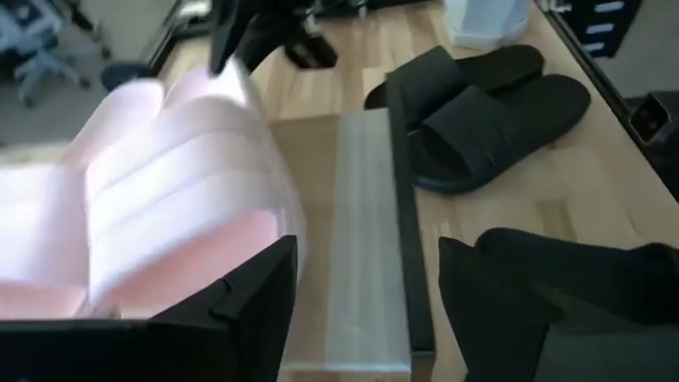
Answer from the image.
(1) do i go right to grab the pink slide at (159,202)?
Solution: No.
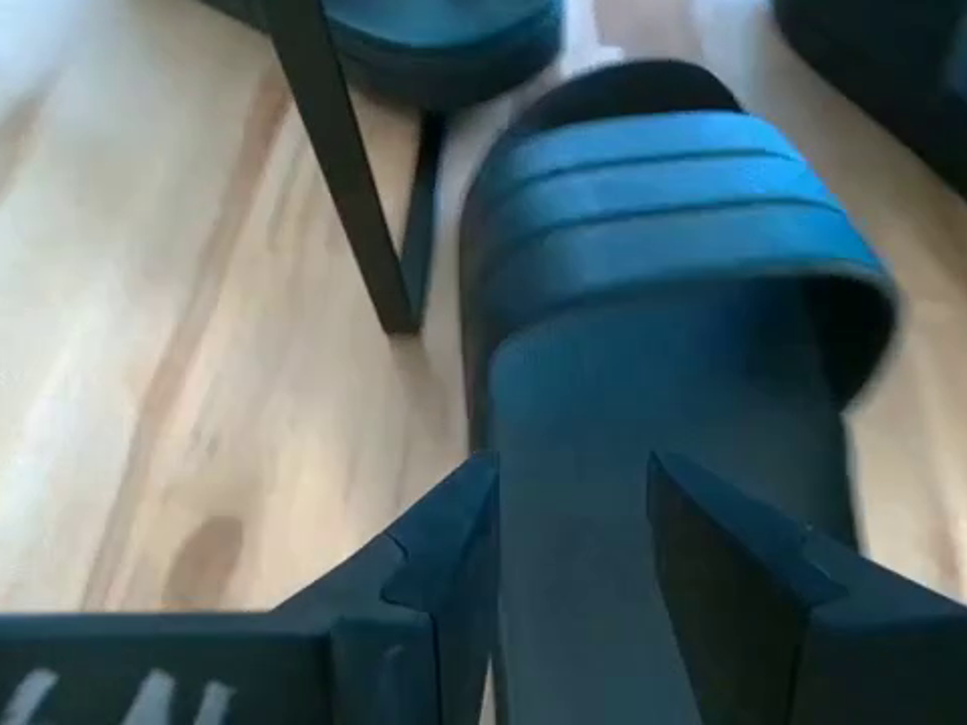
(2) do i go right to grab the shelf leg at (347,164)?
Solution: No.
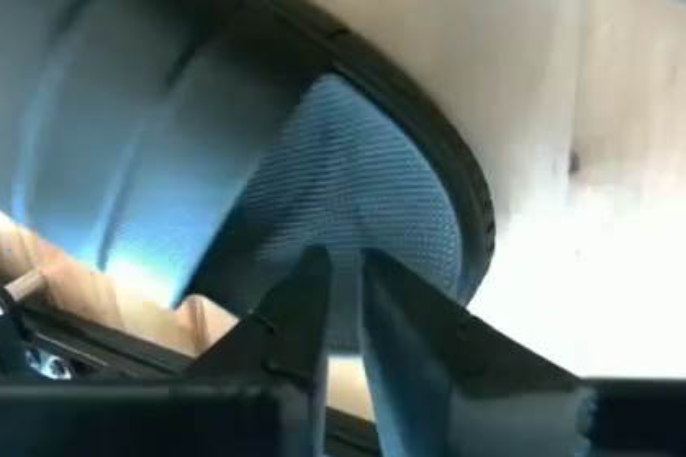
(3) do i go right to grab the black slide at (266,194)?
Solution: No.
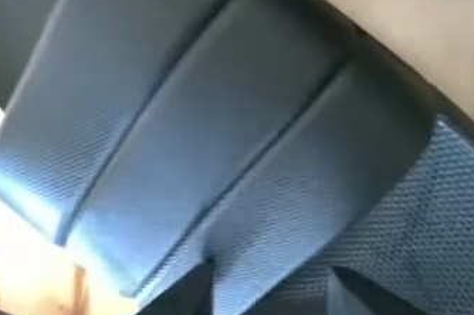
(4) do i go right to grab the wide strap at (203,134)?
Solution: No.
